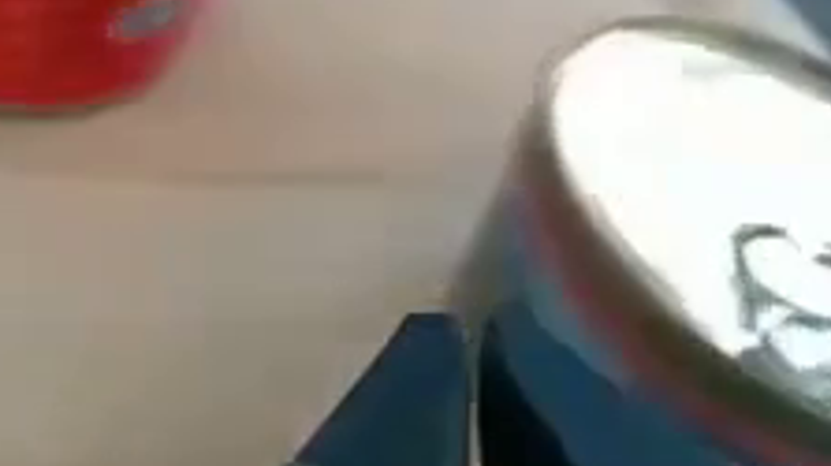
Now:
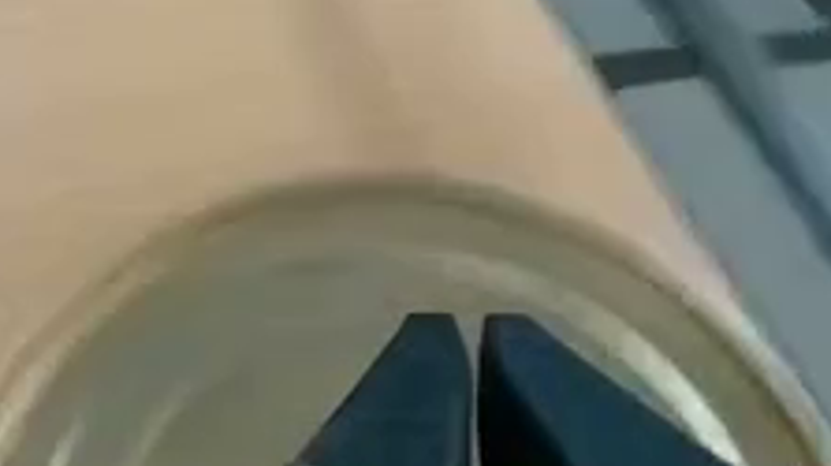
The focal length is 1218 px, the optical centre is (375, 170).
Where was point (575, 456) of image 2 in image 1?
on the gripper
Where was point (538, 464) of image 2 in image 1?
on the gripper
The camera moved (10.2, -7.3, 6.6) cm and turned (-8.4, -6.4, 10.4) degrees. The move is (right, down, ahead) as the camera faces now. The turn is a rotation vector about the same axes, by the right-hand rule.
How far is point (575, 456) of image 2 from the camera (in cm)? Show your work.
Match in image 1: it moves with the camera, so can't triangulate
Estimated depth ≈ 7.6 cm
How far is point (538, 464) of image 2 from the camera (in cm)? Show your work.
Match in image 1: it moves with the camera, so can't triangulate
Estimated depth ≈ 8.1 cm
